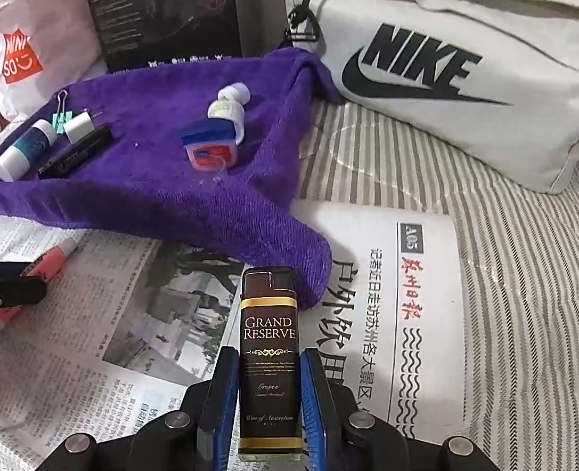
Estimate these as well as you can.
The spot at pixel 455,143 has a depth from the camera of 24.2 cm.
Of the spot at pixel 177,48 and the spot at pixel 178,430, the more remote from the camera is the spot at pixel 177,48.
Comparing how far the spot at pixel 3,384 and the spot at pixel 472,197 are from the camera, the farther is the spot at pixel 472,197.
From the look of it, the spot at pixel 343,102 is 30.0 cm from the camera.
